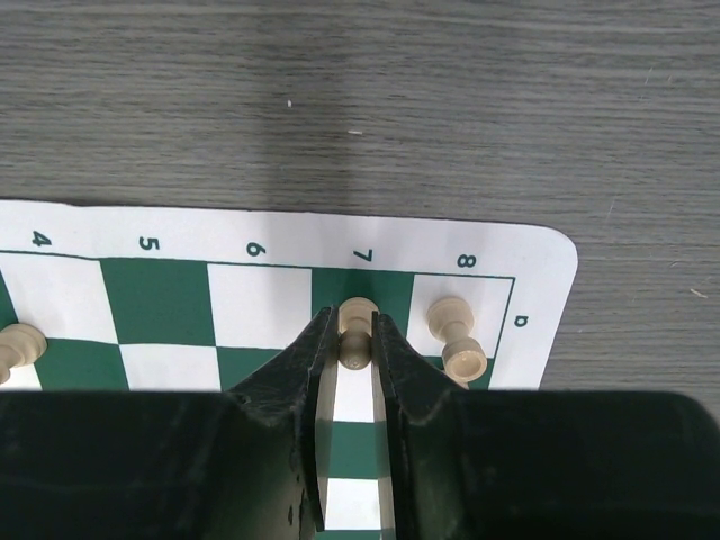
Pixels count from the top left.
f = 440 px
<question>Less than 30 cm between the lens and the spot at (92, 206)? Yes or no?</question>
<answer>yes</answer>
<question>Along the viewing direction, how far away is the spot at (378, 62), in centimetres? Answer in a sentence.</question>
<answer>Measured from the camera, the spot at (378, 62) is 12.9 cm away.</answer>
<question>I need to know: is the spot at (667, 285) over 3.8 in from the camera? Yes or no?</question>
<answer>yes</answer>
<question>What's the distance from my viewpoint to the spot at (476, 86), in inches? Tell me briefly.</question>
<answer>The depth of the spot at (476, 86) is 5.2 in.</answer>
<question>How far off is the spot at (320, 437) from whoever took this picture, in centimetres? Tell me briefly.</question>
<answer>The spot at (320, 437) is at a depth of 9.0 cm.</answer>
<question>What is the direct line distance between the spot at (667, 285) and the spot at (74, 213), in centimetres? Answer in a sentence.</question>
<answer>A straight line from the spot at (667, 285) to the spot at (74, 213) would be 21.4 cm long.</answer>
